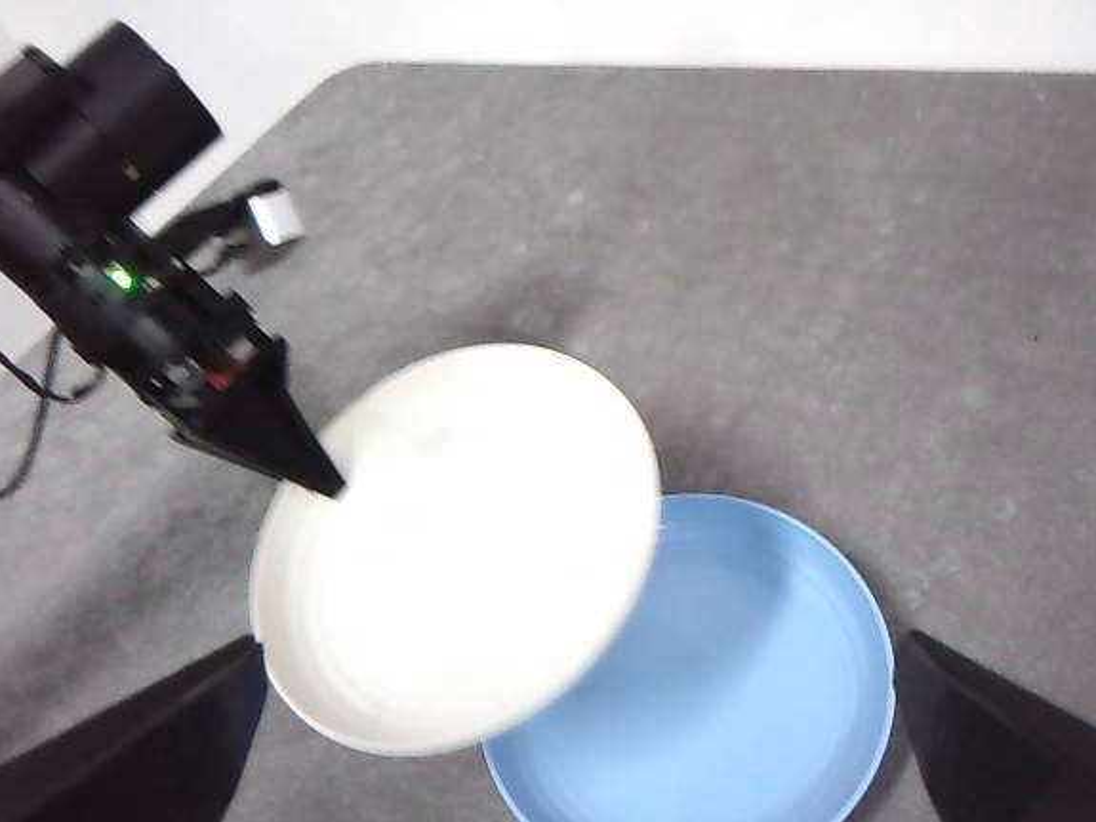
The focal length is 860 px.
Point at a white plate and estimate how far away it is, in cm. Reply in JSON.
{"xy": [435, 601], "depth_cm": 39.6}
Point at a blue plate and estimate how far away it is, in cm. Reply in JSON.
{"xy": [719, 742], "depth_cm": 40.7}
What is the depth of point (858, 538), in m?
0.458
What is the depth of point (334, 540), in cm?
42.2
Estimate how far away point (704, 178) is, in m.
0.694
